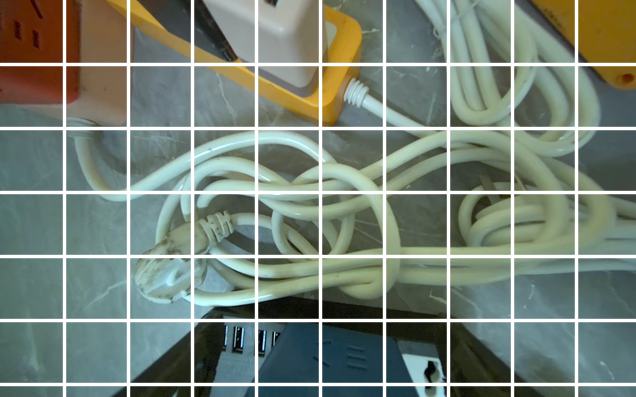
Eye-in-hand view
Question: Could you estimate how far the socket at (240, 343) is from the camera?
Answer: 11.7 centimeters

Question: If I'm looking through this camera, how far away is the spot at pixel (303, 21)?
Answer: 7.7 centimeters

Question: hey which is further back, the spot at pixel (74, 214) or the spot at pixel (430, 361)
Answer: the spot at pixel (74, 214)

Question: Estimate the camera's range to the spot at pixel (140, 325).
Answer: 16.0 centimeters

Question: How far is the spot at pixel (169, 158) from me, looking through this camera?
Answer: 15.9 centimeters

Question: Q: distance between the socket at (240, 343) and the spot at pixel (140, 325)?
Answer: 9.8 centimeters

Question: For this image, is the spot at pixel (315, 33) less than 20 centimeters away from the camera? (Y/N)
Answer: Y

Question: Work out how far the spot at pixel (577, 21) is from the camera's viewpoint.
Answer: 13.0 centimeters

